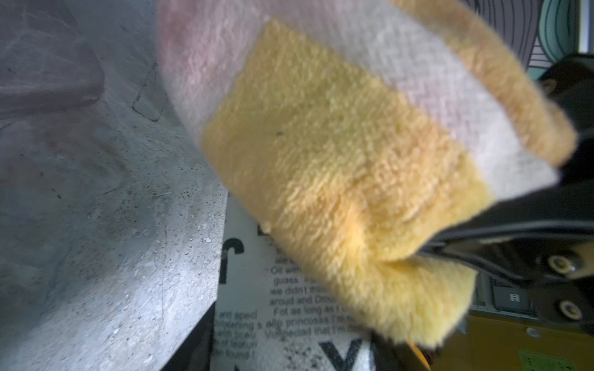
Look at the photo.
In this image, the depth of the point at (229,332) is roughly 75mm.
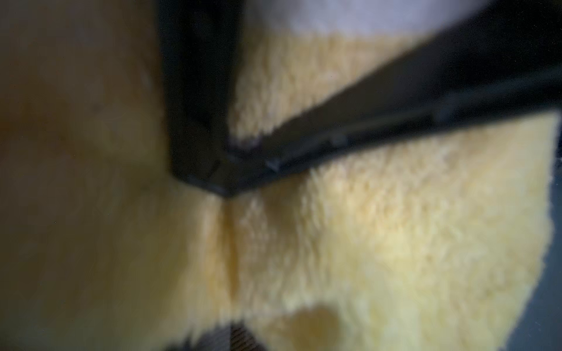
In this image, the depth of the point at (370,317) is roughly 63mm.
